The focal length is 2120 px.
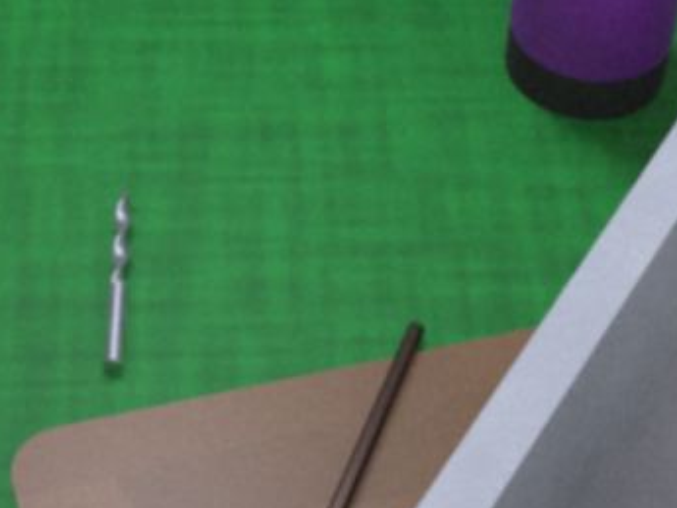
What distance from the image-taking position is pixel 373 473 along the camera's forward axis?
50.3 cm

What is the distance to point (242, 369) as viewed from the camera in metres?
0.523

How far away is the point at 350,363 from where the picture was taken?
52.6 cm

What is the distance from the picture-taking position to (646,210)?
0.461 meters
